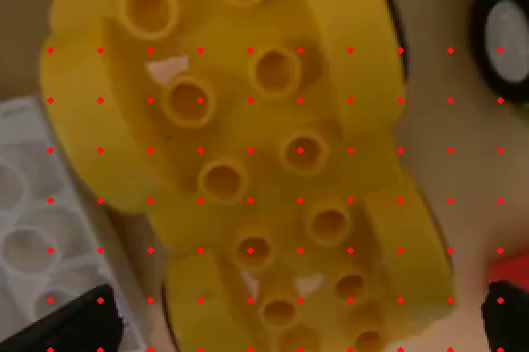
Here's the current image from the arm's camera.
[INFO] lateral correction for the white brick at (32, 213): Left 0.06 m
